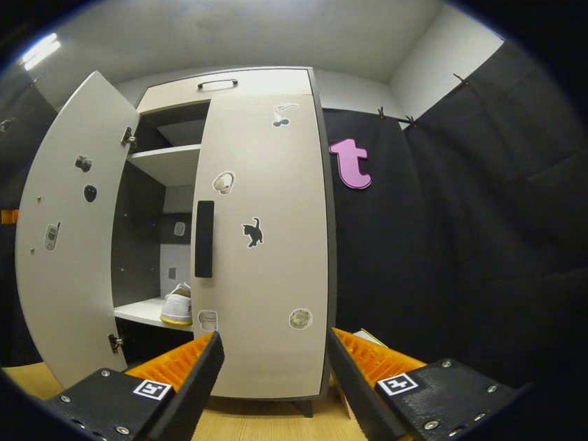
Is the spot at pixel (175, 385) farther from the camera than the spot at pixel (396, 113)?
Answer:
No
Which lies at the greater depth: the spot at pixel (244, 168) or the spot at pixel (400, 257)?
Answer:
The spot at pixel (400, 257)
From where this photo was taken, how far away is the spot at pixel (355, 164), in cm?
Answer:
98.2 cm
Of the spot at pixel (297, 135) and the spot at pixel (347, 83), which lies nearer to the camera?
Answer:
The spot at pixel (297, 135)
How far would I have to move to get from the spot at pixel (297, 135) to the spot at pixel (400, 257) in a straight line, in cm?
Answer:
72.7 cm
